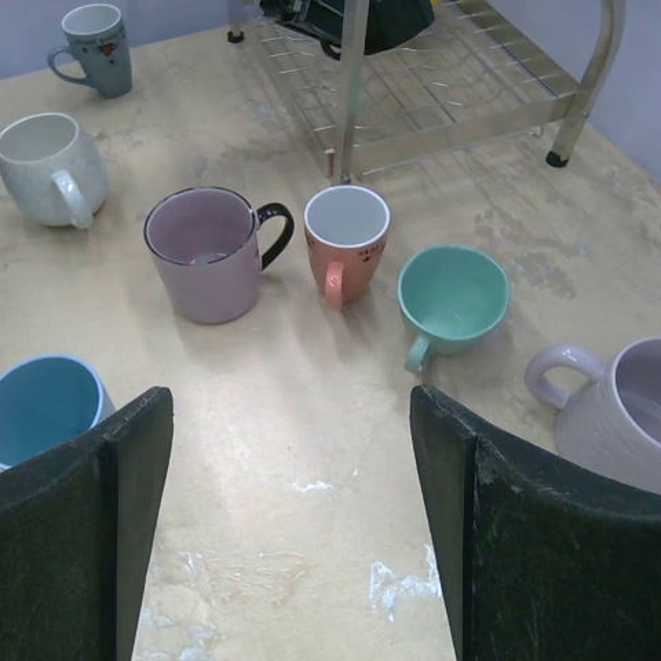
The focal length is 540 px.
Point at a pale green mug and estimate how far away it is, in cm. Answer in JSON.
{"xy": [455, 292], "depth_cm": 46.1}
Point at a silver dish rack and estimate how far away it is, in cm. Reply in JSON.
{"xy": [470, 81], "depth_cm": 67.8}
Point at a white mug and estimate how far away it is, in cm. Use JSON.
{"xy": [51, 164], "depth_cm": 48.6}
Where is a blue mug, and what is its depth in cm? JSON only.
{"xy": [51, 398], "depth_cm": 36.9}
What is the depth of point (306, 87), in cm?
68.3
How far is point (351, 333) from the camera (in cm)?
47.5
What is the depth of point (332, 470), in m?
0.407
